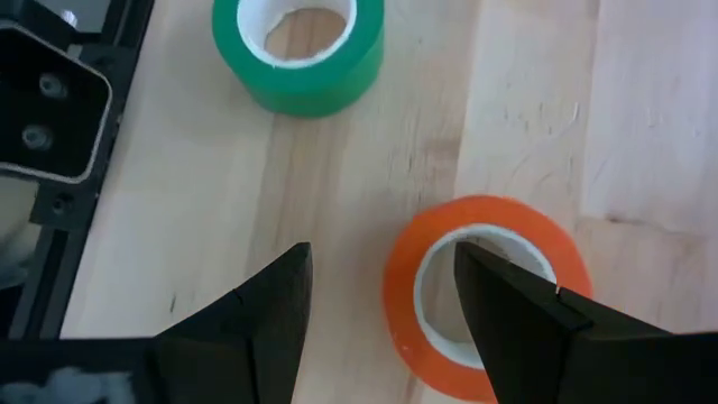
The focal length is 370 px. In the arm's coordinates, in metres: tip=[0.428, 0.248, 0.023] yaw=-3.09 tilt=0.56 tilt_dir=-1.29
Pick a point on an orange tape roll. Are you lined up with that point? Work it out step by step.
Orange tape roll: at (407, 287)
Spot straight below the gripper: (394, 265)
Gap right in the picture ≈ 0.005 m
Gap up in the picture ≈ -0.007 m
Picture right, in the arm's axes = (cos(yaw), sin(yaw)) = (cos(-3.09), sin(-3.09)) = (-0.999, -0.052)
Picture up, in the arm's axes = (-sin(yaw), cos(yaw)) = (0.052, -0.999)
Move = gap right * picture right + gap up * picture up = 0.005 * (-0.999, -0.052) + (-0.007) * (0.052, -0.999) = (-0.005, 0.007) m
New position = tip + move = (0.428, 0.248) + (-0.005, 0.007) = (0.423, 0.255) m
Distance to move = sqrt((-0.005)^2 + 0.007^2) = 0.009 m
Lined up (within 0.02 m)? 0.009 < 0.02, so yes
